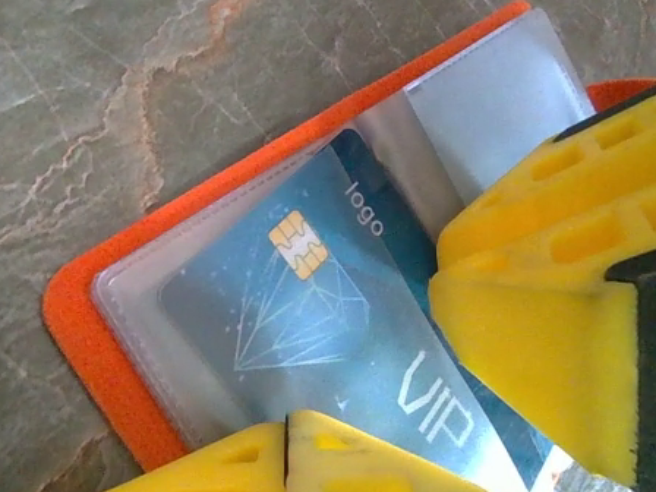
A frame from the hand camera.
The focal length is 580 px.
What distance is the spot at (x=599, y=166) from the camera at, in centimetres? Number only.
10.7
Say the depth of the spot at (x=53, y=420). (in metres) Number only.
0.083
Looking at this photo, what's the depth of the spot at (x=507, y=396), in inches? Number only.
4.0
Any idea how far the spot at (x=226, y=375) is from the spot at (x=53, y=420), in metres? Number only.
0.027
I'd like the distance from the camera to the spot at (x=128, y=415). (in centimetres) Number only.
8.8
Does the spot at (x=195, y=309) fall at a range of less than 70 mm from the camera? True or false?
False.
